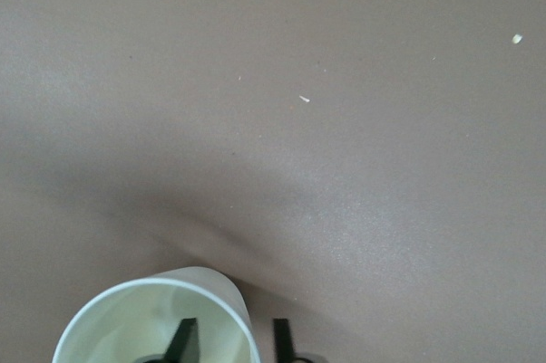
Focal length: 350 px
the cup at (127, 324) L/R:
left
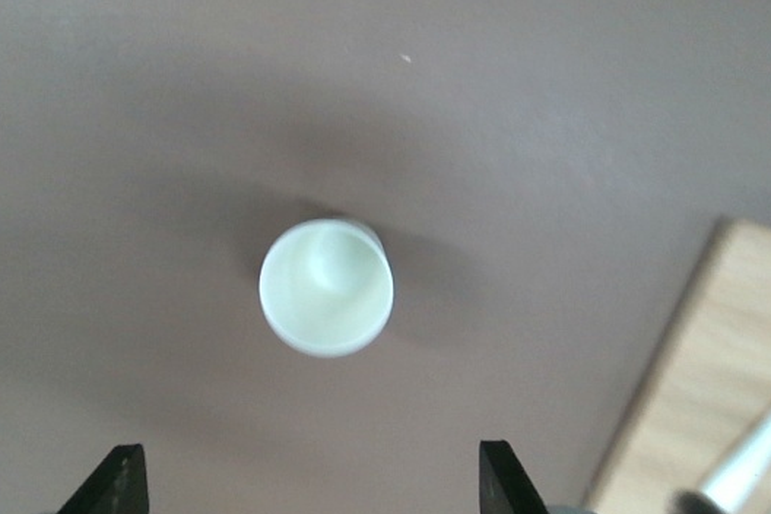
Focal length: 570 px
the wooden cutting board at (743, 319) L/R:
right
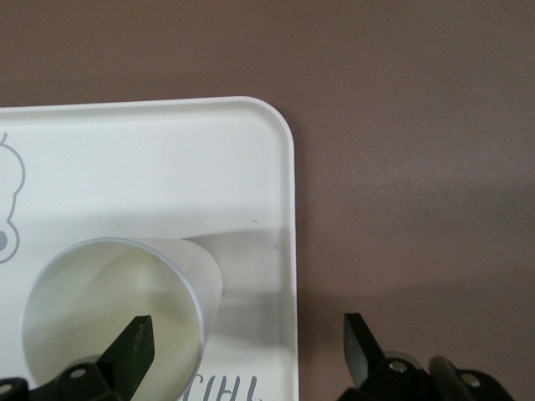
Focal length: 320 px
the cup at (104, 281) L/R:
left
